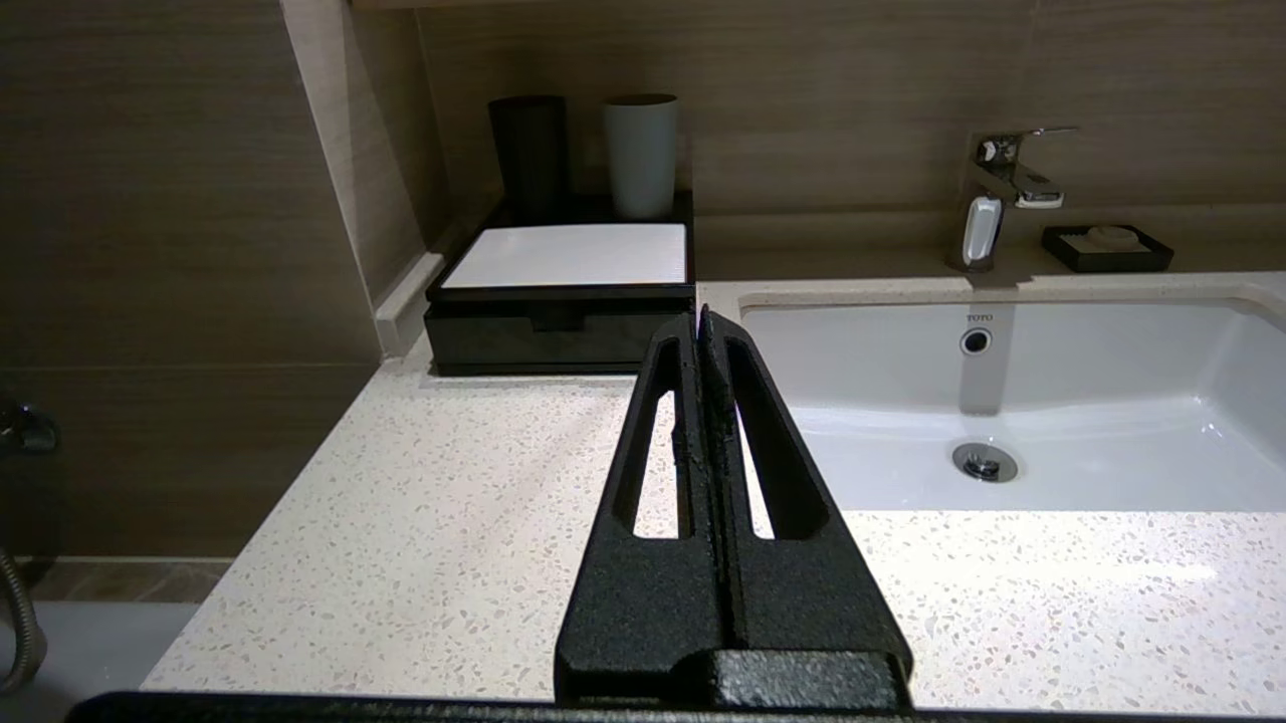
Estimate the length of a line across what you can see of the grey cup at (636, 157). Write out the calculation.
Real span ≈ 6.3 cm
Endpoints: (608, 157), (674, 157)
Apparent span = 674 − 608 = 66 px
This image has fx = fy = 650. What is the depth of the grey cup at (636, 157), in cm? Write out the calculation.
Depth = focal length × real span ÷ apparent span = 650 × 6.3 ÷ 66 = 62.0 cm
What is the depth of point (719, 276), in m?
0.685
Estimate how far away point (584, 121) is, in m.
0.684
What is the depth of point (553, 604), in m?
0.345
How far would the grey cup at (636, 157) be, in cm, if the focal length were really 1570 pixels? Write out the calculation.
Depth = focal length × real span ÷ apparent span = 1570 × 6.3 ÷ 66 = 149.9 cm
